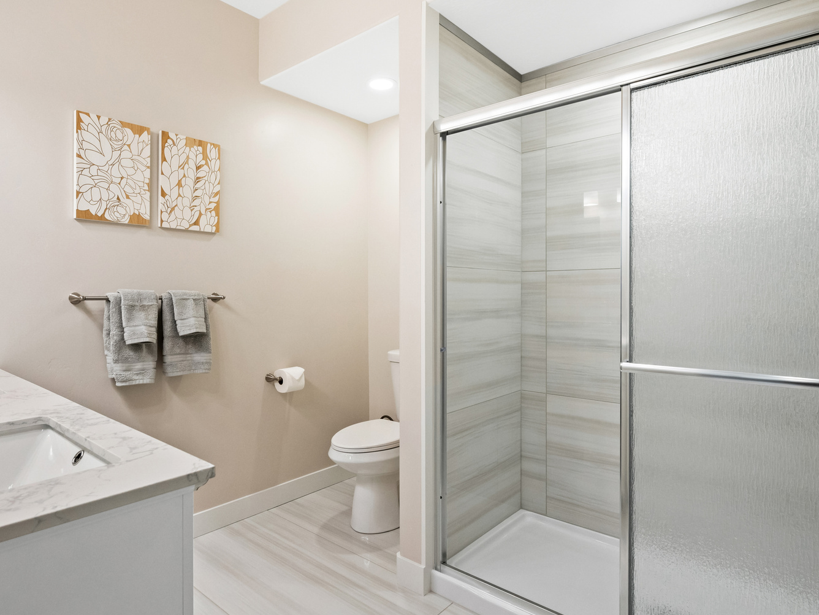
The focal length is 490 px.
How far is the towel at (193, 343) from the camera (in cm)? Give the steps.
Edge pixels: (184, 290), (187, 373)
Actual size ≈ 39.0 cm
Size in the image = √((187 - 184)² + (373 - 290)²) = 83 px
Depth = focal length · actual size / size in the image = 490 · 39.0 / 83 = 230.2 cm
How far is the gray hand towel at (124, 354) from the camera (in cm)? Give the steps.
Edge pixels: (119, 291), (128, 384)
Actual size ≈ 40.5 cm
Size in the image = √((128 - 119)² + (384 - 291)²) = 93 px
Depth = focal length · actual size / size in the image = 490 · 40.5 / 93 = 213.4 cm
